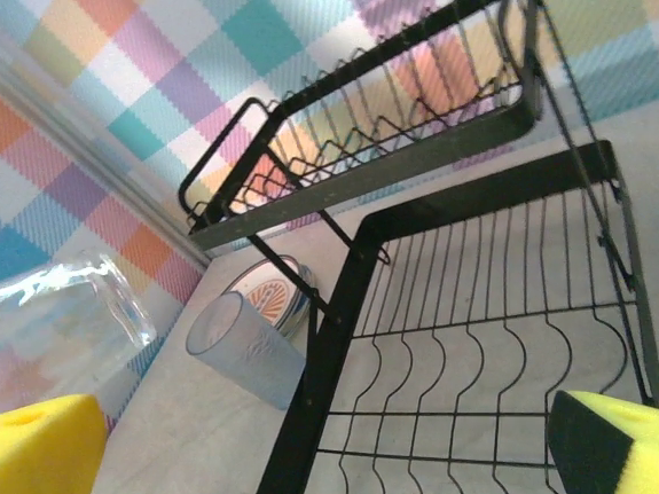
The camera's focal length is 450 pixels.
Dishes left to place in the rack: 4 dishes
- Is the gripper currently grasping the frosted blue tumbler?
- No, the tumbler is resting on the surface beside the rack, away from the yellow gripper fingers.
- What distance is the bluish tumbler at (244, 345) from the camera at?
- about 0.462 m
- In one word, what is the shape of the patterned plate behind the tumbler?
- Round
- Please determine whether the spot at pixel (146, 36) is closer to the camera than the spot at pixel (605, 410). Return a boolean.
- false
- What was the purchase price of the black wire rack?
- The price of the rack cannot be determined from the photo.
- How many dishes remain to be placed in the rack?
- 4 dishes
- So how far is the bluish tumbler at (244, 345) from the spot at pixel (605, 410)?
- about 0.412 m
